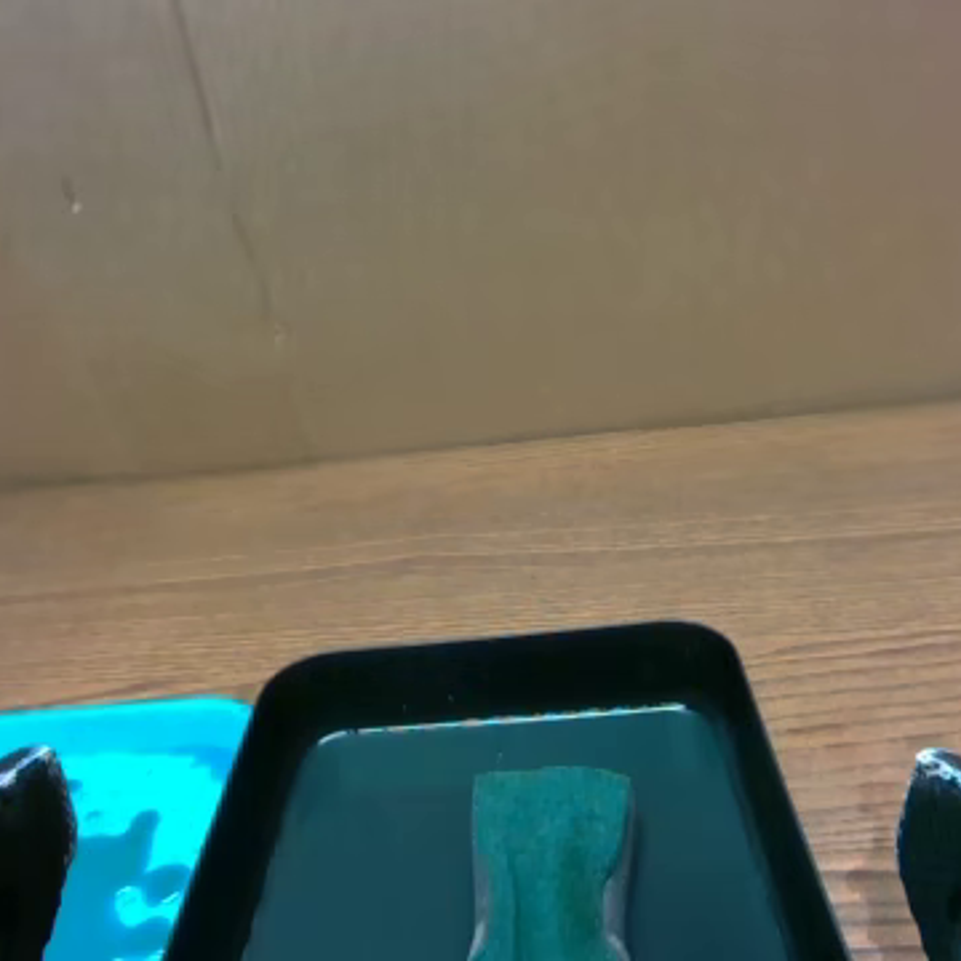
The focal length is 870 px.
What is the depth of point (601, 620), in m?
0.428
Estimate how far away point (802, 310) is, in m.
0.576
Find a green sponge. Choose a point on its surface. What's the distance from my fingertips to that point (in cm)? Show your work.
Where the fingertips would meet: at (478, 795), depth ≈ 9.5 cm
Green sponge: at (551, 815), depth ≈ 28.7 cm
Ahead = object depth − fingertip depth = 28.7 − 9.5 = 19.2 cm
Right of the fingertips ≈ 2.4 cm
Down from the fingertips ≈ 7.7 cm
Total distance = √(ahead² + right² + down²) = √(19.2² + 2.4² + 7.7²) = 20.8 cm
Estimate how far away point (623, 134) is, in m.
0.525
